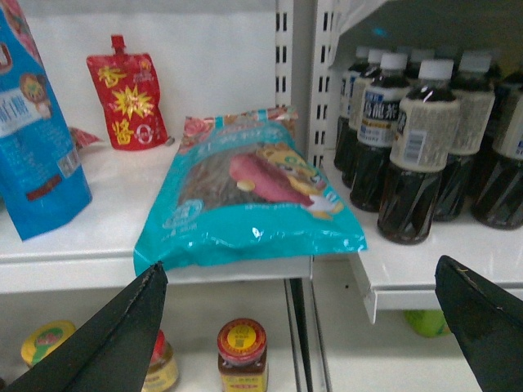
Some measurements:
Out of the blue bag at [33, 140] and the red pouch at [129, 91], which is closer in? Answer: The blue bag.
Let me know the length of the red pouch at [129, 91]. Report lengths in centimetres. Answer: 17.5 centimetres.
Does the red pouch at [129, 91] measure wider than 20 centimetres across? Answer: No.
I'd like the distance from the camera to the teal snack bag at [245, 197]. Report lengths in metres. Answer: 0.320 metres.
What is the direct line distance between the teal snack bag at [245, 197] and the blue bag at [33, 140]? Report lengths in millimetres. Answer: 222 millimetres.
